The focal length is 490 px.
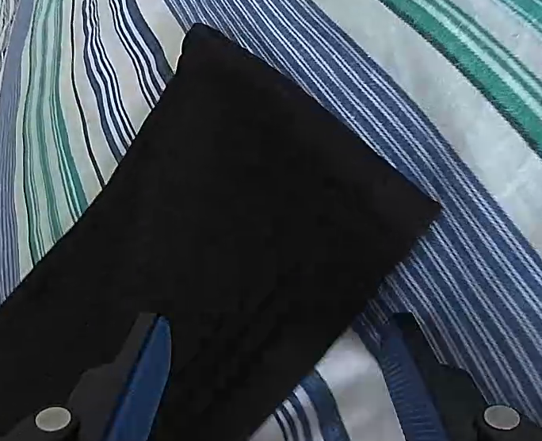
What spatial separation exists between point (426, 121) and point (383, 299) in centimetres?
4.0

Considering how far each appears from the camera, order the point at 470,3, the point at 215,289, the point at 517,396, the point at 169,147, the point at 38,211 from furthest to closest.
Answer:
the point at 38,211 → the point at 169,147 → the point at 215,289 → the point at 470,3 → the point at 517,396

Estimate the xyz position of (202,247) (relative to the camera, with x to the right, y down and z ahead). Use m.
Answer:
(-0.019, 0.008, 0.136)

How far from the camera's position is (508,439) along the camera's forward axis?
6.3cm

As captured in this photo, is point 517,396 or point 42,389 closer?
point 517,396

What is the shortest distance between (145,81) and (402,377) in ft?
0.487

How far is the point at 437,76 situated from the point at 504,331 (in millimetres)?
56

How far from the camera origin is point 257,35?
0.146 metres

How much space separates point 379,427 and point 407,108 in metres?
0.069

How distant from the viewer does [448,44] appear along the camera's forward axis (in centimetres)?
10.0

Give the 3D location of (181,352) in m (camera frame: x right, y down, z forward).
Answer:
(-0.025, 0.037, 0.130)

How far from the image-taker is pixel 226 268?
0.129 metres

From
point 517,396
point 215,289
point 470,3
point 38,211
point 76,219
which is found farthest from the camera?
point 38,211

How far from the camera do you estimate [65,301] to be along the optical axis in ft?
0.568

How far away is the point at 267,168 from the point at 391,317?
0.054 meters

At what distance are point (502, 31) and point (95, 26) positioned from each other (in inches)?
8.77

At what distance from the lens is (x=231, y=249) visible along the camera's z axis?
13.0 centimetres

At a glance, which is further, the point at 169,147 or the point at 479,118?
the point at 169,147

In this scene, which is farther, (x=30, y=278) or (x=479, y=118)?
(x=30, y=278)

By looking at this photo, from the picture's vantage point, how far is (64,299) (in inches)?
6.81

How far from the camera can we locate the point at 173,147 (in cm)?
15.7

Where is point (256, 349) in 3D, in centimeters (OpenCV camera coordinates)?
(-0.4, 3.2, 11.7)

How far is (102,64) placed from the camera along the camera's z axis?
0.220 meters
